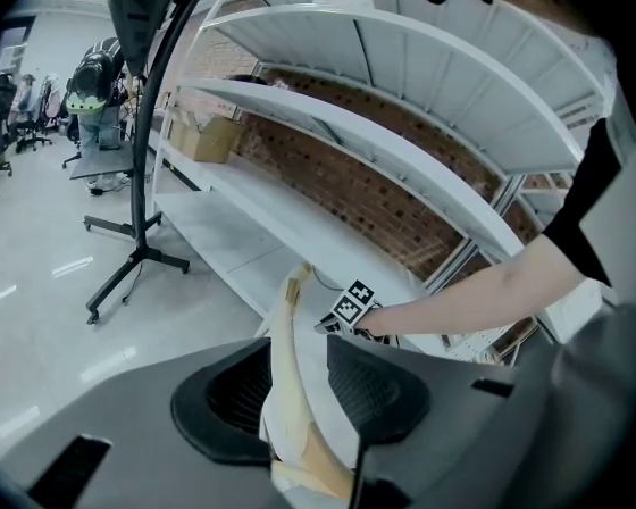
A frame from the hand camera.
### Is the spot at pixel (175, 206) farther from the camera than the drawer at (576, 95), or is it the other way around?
no drawer visible

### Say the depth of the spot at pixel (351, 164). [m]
about 1.054 m

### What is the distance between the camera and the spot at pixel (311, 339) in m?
about 0.827 m

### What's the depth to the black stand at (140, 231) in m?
about 0.619 m

